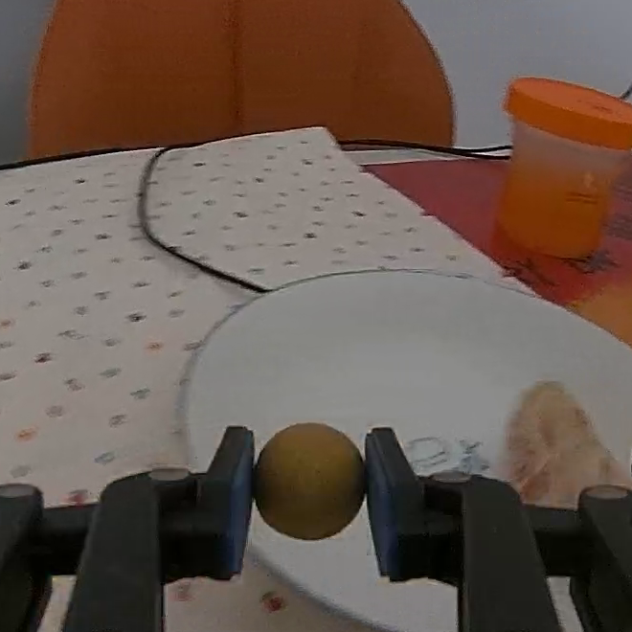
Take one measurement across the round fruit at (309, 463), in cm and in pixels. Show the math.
Physical size ≈ 2.3 cm
Opposite edges: (309, 423), (309, 539)
Apparent size = 539 - 423 = 116 px
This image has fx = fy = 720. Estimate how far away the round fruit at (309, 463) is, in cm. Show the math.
Distance from the camera = focal length × physical size / apparent size = 720 × 2.3 / 116 = 14.3 cm
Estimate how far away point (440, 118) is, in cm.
78.6
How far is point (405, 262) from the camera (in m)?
0.430
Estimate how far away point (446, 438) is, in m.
0.287
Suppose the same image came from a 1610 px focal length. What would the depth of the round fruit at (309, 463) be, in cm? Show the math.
Distance from the camera = focal length × physical size / apparent size = 1610 × 2.3 / 116 = 31.9 cm
